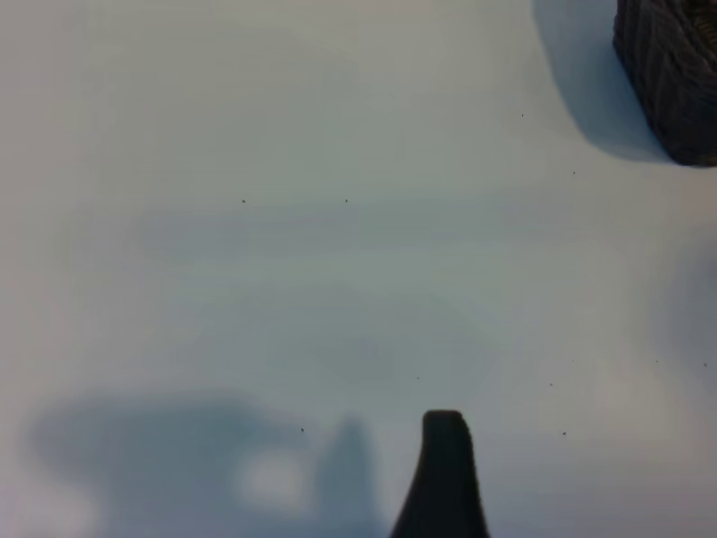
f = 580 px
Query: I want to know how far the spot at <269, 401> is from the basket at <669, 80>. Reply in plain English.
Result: Straight-line distance, the spot at <269, 401> to the basket at <669, 80>: 27.6 cm.
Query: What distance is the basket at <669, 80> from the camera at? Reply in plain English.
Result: The camera sees the basket at <669, 80> at a depth of 32.5 cm.
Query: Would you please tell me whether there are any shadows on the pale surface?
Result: Yes, there are soft shadows on the pale surface.
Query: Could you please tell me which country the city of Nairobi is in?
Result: Nairobi is in Kenya.
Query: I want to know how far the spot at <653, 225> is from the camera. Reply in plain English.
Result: Judging by eye, the spot at <653, 225> is 32.0 cm from the camera.
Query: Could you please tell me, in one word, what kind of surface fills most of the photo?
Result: Tabletop.
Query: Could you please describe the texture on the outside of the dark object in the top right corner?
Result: It has a ridged, woven-looking texture.
